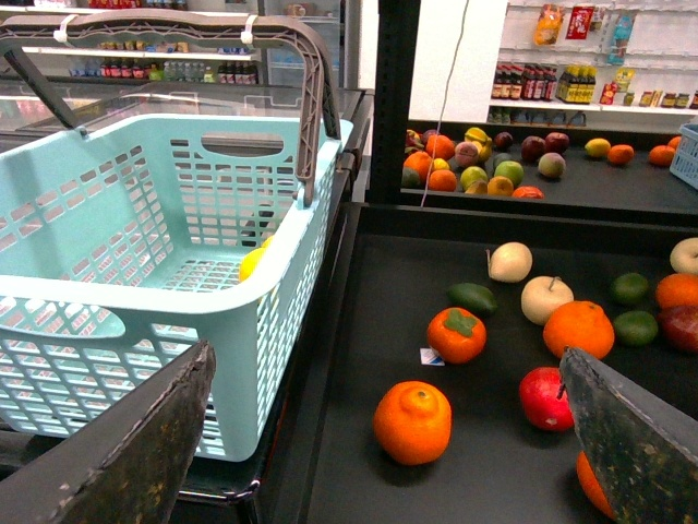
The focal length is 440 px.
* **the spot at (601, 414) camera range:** 8.7 centimeters
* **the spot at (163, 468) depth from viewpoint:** 7.9 centimeters
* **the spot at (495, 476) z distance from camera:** 51.0 centimeters
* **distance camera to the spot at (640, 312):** 72.3 centimeters
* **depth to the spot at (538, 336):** 72.2 centimeters
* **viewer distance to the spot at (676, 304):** 76.6 centimeters
